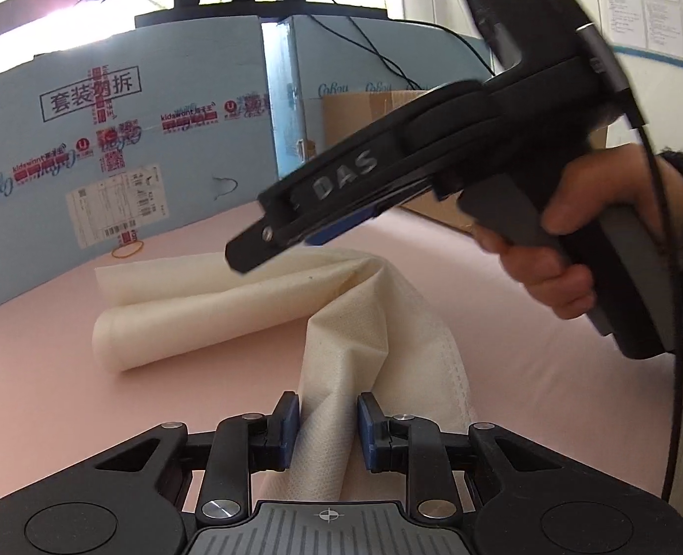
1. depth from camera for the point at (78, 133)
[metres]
about 0.331 m
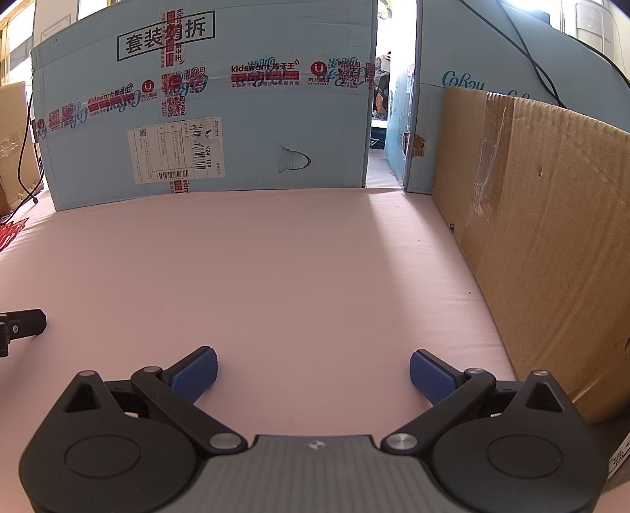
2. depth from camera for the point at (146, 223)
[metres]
about 0.289 m
